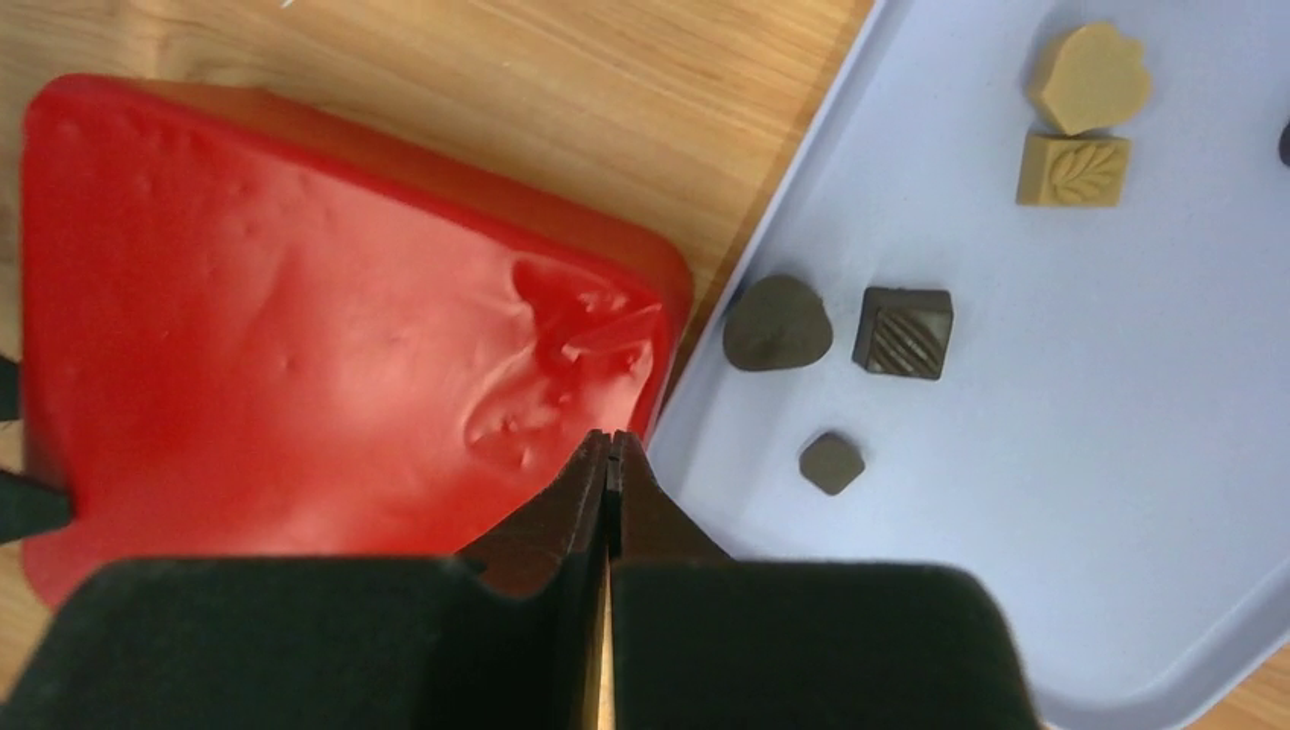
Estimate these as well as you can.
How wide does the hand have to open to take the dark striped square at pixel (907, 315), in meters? 0.026 m wide.
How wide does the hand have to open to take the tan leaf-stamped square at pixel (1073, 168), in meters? 0.018 m wide.
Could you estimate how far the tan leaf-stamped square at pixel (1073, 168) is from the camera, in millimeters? About 177 mm from the camera.
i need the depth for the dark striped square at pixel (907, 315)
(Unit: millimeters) It's roughly 199 mm from the lens.
